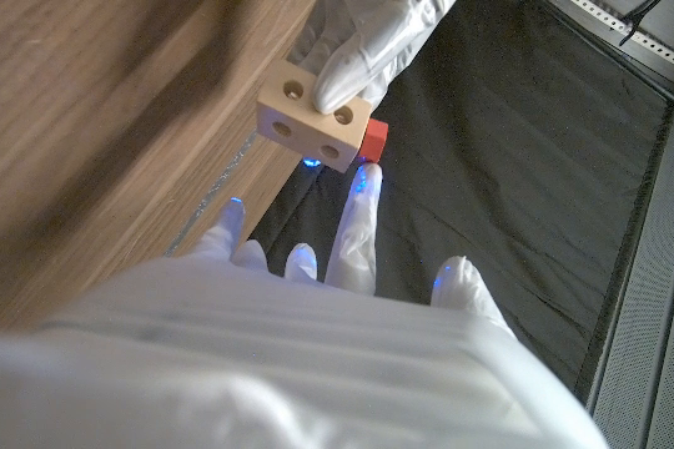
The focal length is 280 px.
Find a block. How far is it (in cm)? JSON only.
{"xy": [338, 139], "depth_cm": 14.2}
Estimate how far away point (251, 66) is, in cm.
29.0
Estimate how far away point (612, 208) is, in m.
0.730
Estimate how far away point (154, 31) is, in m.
0.177
